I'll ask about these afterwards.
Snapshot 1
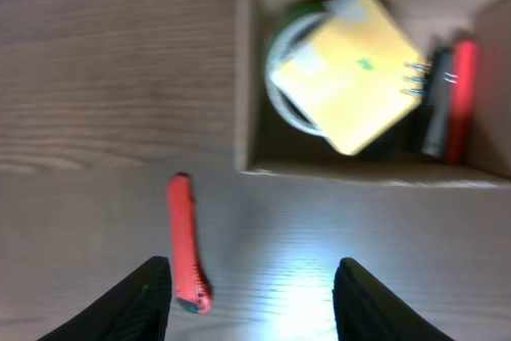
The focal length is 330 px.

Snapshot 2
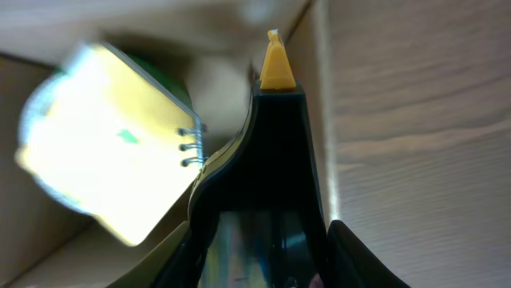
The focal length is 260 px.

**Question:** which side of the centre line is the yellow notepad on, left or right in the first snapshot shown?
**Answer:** right

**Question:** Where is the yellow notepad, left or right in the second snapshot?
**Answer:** left

